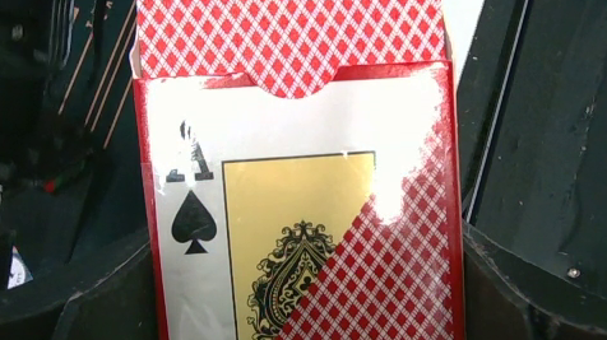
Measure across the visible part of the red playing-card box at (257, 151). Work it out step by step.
Actual size ~ 6.3 cm
Edge pixels: (143, 156), (455, 145)
Apparent size = sqrt((455 - 143)**2 + (156 - 145)**2) = 312 px
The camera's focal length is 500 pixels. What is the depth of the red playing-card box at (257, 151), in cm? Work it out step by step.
Depth = focal length * actual size / apparent size = 500 * 6.3 / 312 = 10.1 cm
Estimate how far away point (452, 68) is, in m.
0.103
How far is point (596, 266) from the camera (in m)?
0.351
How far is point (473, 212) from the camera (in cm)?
35.8
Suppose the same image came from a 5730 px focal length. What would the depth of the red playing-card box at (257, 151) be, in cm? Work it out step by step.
Depth = focal length * actual size / apparent size = 5730 * 6.3 / 312 = 115.7 cm
